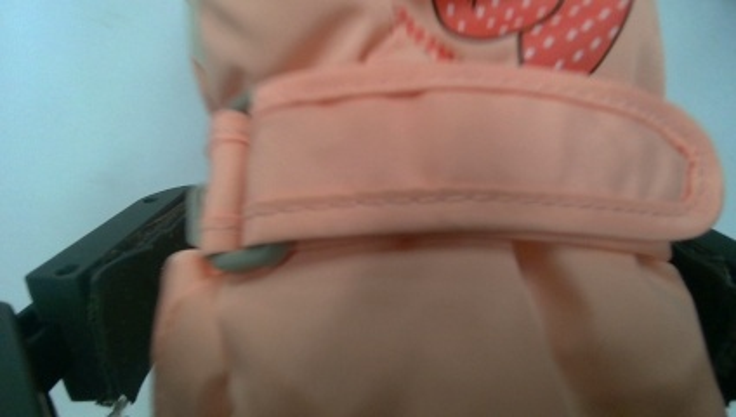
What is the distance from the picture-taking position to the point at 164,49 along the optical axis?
0.148 meters

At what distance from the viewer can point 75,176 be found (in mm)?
132

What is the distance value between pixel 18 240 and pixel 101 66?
70 millimetres

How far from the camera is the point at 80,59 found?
0.144 meters

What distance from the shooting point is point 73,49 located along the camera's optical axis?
0.145m

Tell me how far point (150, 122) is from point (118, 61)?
0.099 feet

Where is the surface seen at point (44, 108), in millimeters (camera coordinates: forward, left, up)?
(138, 119, 37)

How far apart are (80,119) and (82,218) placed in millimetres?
38

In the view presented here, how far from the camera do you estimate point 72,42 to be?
0.146m

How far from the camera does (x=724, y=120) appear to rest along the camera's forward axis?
15.9 centimetres

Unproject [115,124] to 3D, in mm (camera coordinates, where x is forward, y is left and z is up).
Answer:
(138, 93, 31)

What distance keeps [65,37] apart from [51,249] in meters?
0.085

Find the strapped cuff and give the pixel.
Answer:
(452, 200)

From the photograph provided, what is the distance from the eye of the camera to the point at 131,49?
5.78 inches

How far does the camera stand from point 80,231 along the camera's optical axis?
126 millimetres
